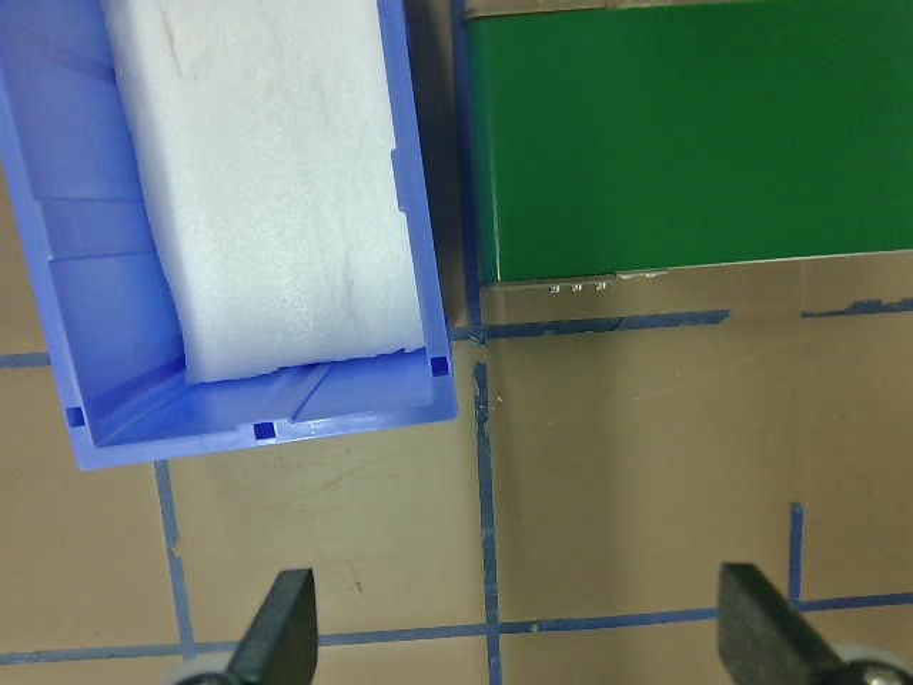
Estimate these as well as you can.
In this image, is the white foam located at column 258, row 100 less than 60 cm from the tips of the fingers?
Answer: yes
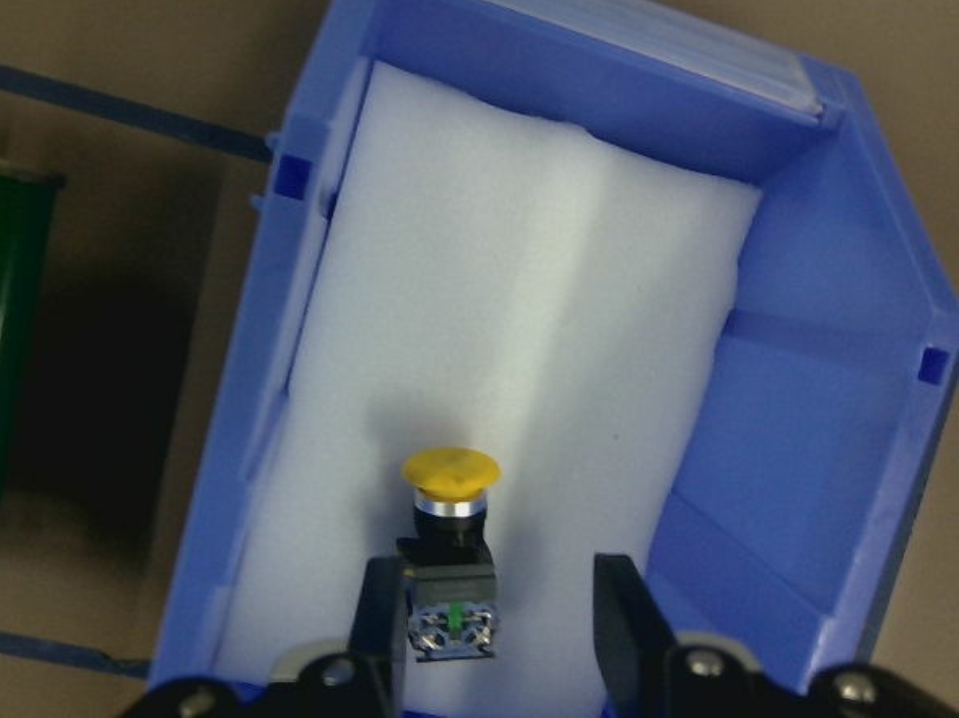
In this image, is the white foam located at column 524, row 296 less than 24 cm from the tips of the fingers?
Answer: yes
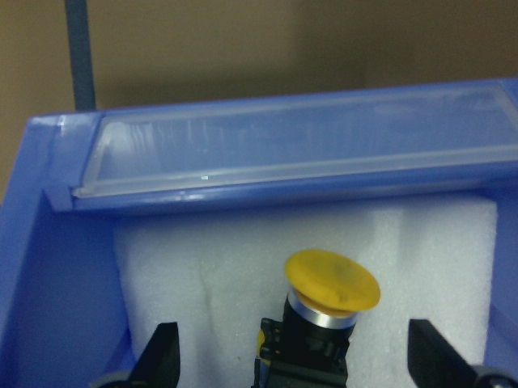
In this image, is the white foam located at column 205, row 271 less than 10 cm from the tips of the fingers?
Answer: yes
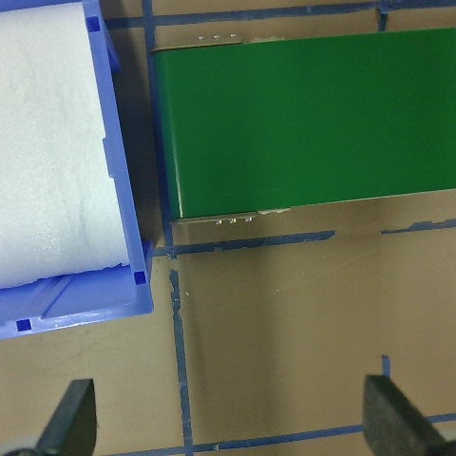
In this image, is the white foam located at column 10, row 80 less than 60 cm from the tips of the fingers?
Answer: yes
